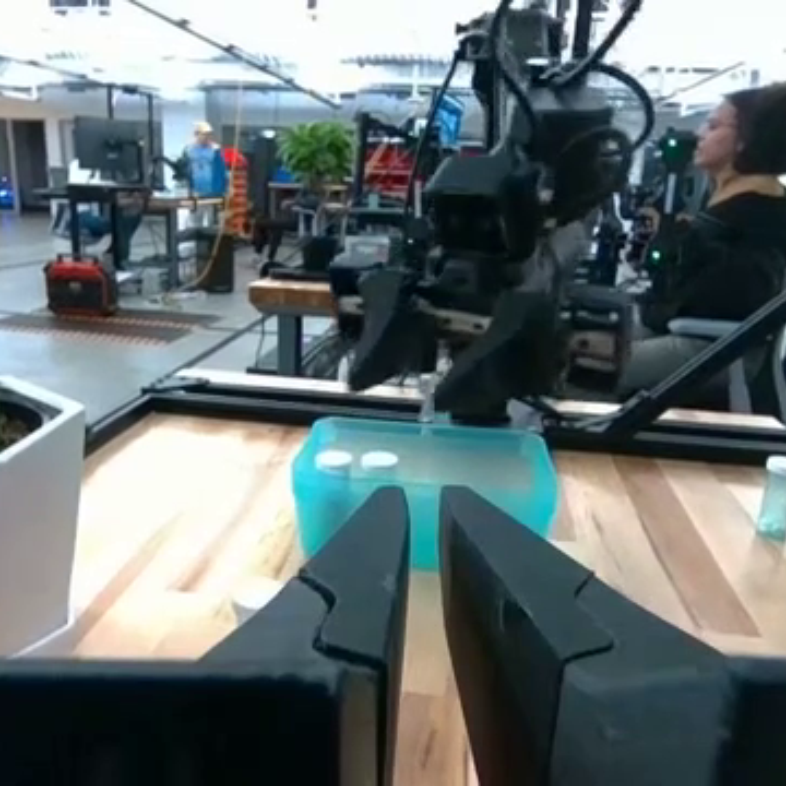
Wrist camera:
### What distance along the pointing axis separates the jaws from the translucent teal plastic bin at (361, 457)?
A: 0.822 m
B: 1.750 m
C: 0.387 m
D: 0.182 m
C

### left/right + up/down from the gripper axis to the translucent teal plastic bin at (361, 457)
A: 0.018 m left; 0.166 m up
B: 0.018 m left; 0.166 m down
B

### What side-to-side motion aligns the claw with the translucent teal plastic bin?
0.018 m left

